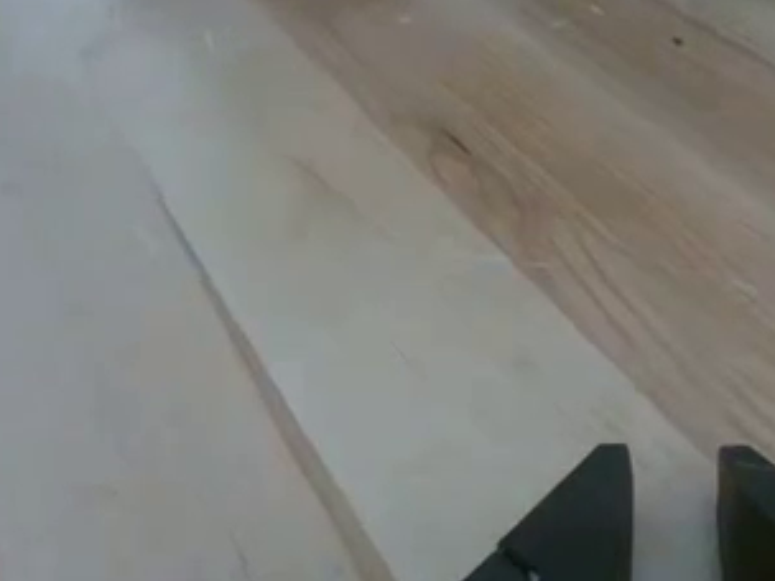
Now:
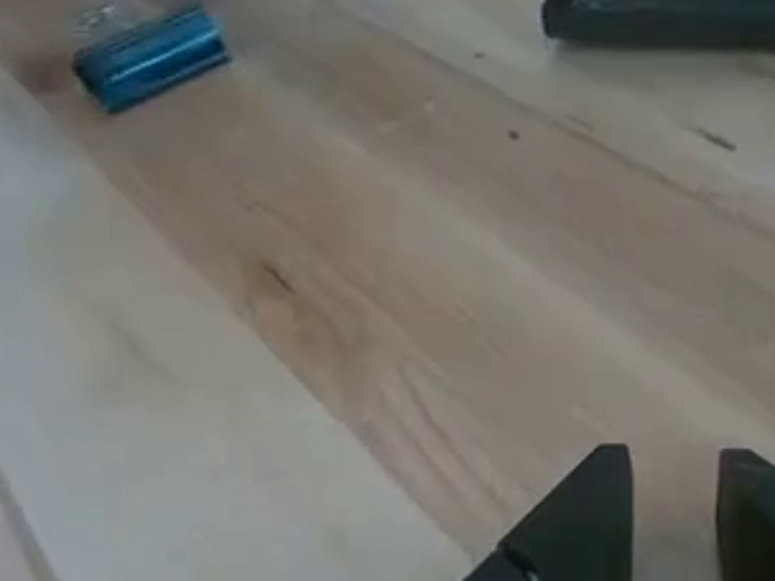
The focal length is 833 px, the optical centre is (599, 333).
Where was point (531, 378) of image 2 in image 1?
[698, 251]
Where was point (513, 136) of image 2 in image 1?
[678, 42]
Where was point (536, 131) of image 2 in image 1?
[700, 40]
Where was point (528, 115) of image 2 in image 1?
[693, 25]
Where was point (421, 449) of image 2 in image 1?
[597, 300]
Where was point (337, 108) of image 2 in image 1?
[508, 1]
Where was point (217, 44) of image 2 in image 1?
out of view
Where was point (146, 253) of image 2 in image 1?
[332, 110]
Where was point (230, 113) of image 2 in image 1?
out of view
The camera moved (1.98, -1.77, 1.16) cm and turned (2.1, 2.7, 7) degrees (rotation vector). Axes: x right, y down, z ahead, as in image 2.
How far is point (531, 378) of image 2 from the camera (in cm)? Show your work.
Same point in image 1: (698, 251)
Lens distortion: small
With the camera's turn undone = (698, 251) rotated by (-2.1, -2.7, -7) degrees = (649, 273)
Shift in x = 649 - 531 = 118 px
Pixels from centre = 649 - 599 = 50 px
Depth = (focal length * move right - pixels from centre * move ahead) / shift = (833 * 1.98 - 50 * 1.16) / 118 = (1649.34 - 58) / 118 = 1591.34 / 118 = 13.5 cm
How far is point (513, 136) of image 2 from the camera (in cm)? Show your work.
Same point in image 1: (678, 42)
Lens distortion: small
With the camera's turn undone = (678, 42) rotated by (-2.1, -2.7, -7) degrees = (604, 71)
Shift in x = 604 - 513 = 91 px
Pixels from centre = 604 - 599 = 5 px
Depth = (focal length * move right - pixels from centre * move ahead) / shift = (833 * 1.98 - 5 * 1.16) / 91 = (1649.34 - 5.8) / 91 = 1643.54 / 91 = 18.1 cm
